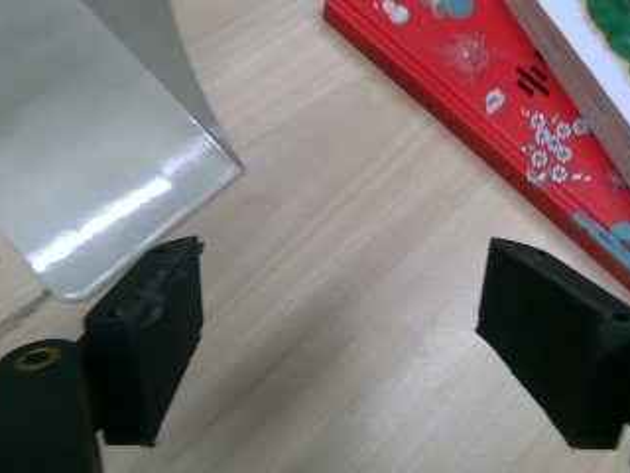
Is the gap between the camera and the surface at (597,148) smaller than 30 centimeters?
Yes.
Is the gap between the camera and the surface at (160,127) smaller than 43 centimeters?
Yes.
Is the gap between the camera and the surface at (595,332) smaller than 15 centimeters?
Yes.
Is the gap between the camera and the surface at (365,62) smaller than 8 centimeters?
No.
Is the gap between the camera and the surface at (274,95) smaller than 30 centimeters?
Yes.
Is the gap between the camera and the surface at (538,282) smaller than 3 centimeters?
No.
